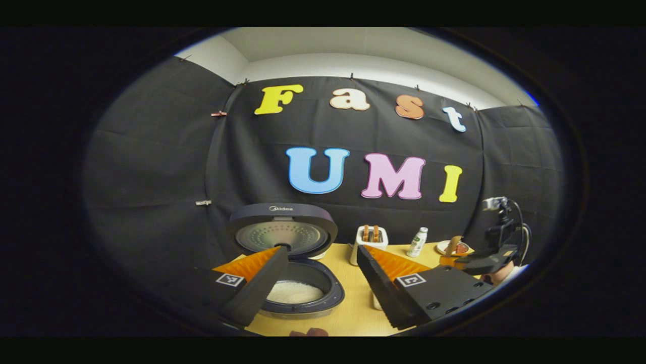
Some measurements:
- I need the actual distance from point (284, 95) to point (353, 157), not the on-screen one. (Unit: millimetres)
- In the real scene, point (284, 95) and point (353, 157) are separated by 595 millimetres, point to point.
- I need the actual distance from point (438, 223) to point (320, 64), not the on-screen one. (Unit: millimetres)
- In the real scene, point (438, 223) and point (320, 64) are separated by 1438 millimetres, point to point.
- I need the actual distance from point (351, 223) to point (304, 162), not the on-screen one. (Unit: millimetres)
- In the real scene, point (351, 223) and point (304, 162) are separated by 467 millimetres, point to point.
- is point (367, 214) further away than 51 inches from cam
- nope
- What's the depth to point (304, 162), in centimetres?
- From the viewpoint of this photo, point (304, 162) is 85.0 centimetres away.
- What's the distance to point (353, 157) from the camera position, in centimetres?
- The distance from the camera to point (353, 157) is 83.2 centimetres.
